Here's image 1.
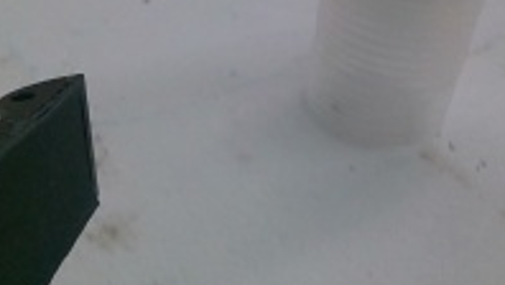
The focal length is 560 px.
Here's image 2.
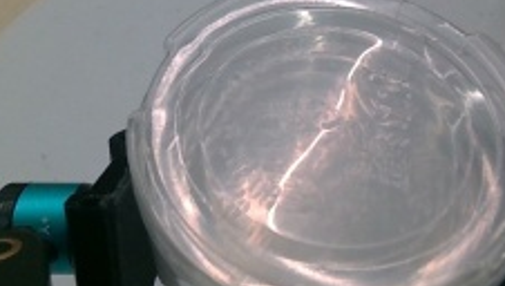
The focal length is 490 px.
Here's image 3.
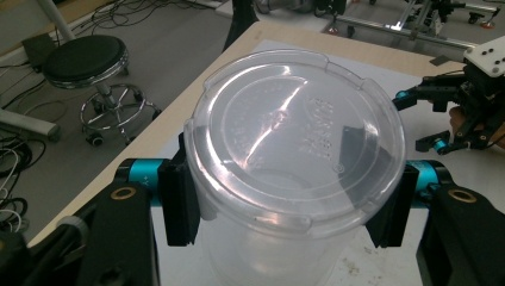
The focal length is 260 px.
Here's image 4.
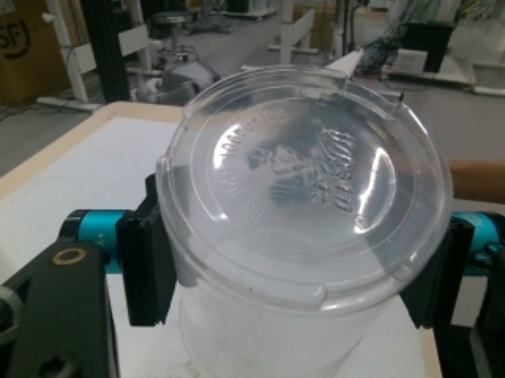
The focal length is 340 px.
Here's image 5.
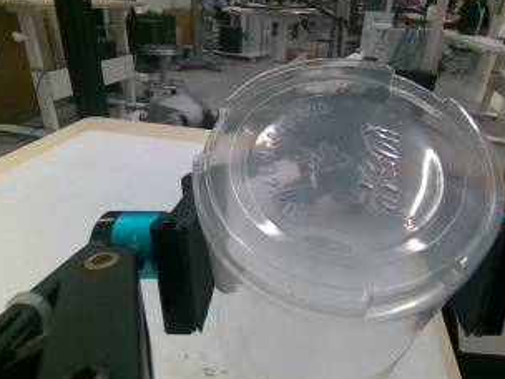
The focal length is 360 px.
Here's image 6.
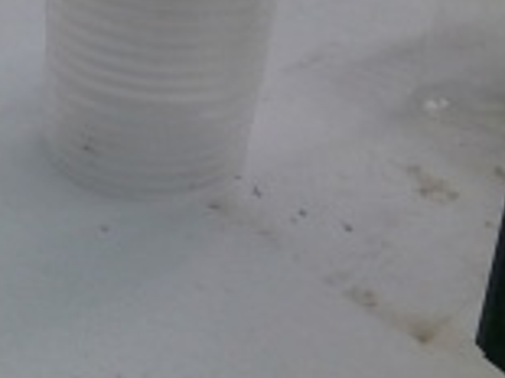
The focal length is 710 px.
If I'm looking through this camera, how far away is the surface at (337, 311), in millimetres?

197

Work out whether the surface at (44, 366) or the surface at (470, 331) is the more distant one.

surface at (470, 331)

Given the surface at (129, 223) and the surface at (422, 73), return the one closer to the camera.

surface at (129, 223)

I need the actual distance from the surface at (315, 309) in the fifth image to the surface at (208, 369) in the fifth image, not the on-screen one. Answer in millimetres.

209

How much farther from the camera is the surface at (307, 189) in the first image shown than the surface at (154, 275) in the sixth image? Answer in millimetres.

36

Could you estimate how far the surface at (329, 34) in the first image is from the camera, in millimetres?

241

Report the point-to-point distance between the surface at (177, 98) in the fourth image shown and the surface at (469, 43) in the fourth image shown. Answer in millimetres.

3545

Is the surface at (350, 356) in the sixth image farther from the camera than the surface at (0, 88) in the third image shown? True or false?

False

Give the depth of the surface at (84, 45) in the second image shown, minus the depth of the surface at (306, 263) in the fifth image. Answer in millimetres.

247

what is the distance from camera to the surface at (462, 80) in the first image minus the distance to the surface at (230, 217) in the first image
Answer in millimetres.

94

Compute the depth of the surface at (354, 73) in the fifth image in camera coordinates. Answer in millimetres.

91

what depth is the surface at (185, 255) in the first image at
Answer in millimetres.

199

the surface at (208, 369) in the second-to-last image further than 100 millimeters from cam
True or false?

True

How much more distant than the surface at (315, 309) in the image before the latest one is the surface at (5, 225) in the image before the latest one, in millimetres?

318

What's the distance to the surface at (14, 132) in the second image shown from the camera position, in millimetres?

280

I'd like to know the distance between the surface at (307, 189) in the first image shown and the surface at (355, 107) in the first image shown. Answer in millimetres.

46

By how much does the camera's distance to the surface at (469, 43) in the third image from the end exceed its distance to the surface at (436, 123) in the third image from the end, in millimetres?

1487

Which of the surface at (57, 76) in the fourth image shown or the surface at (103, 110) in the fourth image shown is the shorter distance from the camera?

surface at (103, 110) in the fourth image shown

